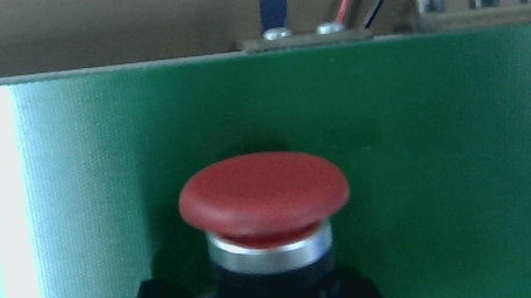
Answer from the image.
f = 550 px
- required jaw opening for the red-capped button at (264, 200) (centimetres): 4
